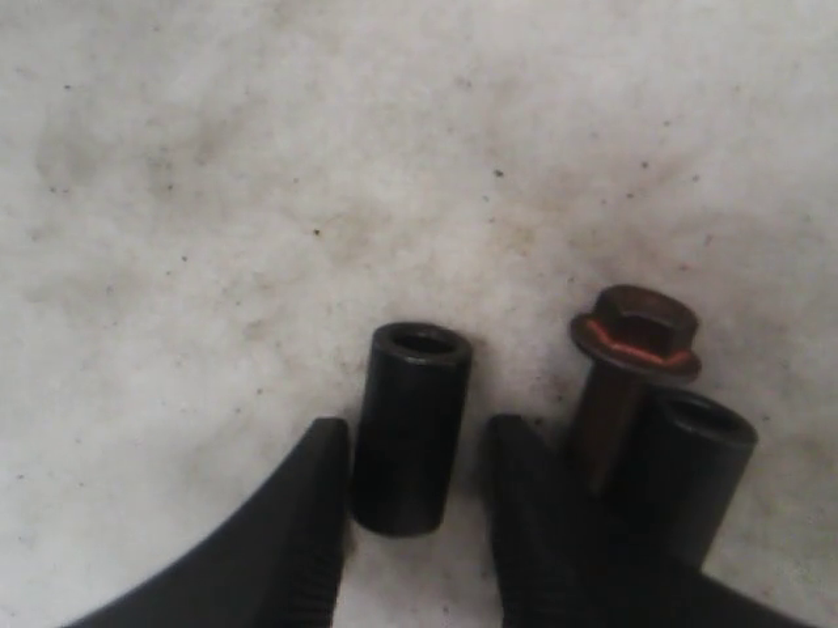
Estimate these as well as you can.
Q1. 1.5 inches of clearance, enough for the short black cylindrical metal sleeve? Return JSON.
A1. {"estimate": true}

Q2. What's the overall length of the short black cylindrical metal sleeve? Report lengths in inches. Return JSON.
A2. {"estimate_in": 1.4}

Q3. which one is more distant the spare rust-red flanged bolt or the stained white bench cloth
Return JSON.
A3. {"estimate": "stained white bench cloth"}

